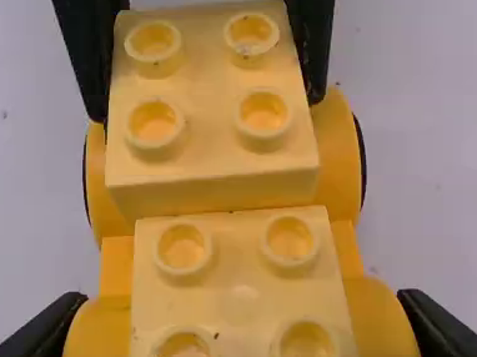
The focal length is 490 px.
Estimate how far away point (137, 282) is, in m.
0.07
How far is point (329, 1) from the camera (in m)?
0.08
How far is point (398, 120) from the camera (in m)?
0.14
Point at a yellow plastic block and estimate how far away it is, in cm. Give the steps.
Position in the image: (241, 340)
Endpoints: (131, 320), (349, 320)
Size in pixels = 349 - 131 = 218 px
True size: about 3.1 cm
Depth = focal length * true size / size in pixels = 490 * 3.1 / 218 = 7.0 cm
